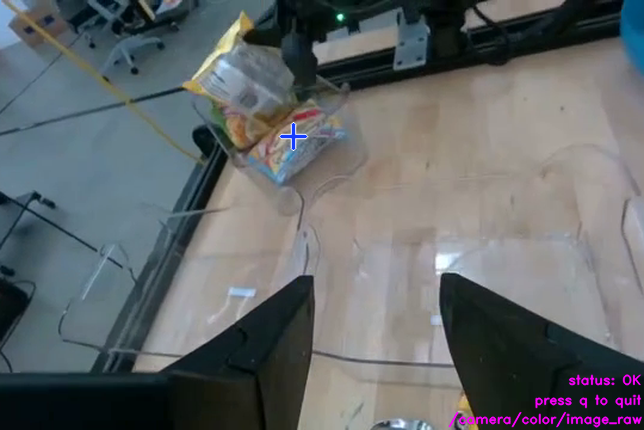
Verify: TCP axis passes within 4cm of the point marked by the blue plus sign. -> No
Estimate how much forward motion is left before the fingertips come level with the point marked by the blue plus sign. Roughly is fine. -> 41cm forward.
